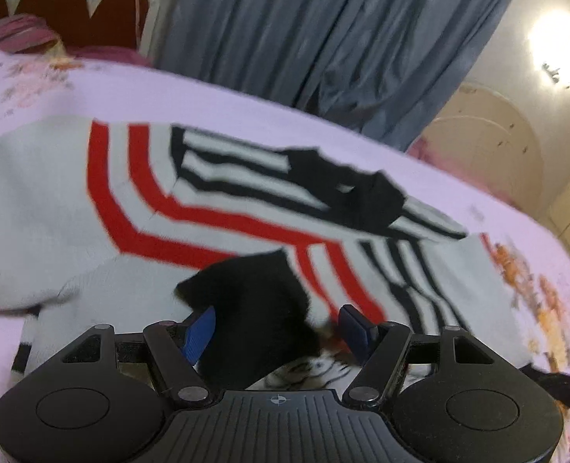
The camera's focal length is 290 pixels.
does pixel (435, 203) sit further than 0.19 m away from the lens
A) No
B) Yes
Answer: B)
